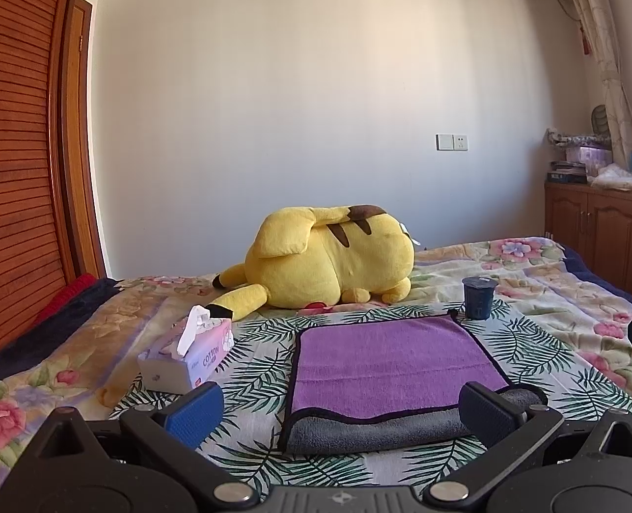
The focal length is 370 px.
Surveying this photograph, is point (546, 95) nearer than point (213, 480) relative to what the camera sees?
No

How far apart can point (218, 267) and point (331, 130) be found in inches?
34.84

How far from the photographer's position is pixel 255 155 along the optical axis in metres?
1.721

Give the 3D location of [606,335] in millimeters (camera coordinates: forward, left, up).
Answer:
(509, -537, -130)

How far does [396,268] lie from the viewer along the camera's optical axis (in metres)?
0.788

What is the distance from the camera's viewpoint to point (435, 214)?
1794 mm

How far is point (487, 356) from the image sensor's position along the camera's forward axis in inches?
18.39

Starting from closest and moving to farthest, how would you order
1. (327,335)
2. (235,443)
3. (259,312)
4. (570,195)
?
(235,443), (327,335), (259,312), (570,195)

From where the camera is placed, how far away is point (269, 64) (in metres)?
1.617

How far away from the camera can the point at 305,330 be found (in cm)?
62.3

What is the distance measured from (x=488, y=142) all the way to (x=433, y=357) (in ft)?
5.276

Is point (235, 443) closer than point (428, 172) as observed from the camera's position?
Yes

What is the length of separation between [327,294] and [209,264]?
3.965ft

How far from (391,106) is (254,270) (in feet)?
4.211

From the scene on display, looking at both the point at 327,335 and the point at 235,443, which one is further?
the point at 327,335

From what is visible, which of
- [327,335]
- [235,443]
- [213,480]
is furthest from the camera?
[327,335]

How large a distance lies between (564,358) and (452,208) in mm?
1447

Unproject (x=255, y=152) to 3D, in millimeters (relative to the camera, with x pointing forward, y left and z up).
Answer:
(1717, 298, 506)

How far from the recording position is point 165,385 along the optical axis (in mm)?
447

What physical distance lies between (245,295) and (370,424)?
0.442 meters

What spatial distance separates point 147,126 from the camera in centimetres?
166.5

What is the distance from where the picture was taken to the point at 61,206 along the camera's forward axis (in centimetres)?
79.3

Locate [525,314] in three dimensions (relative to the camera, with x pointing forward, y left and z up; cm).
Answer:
(64.3, -42.0, -10.9)
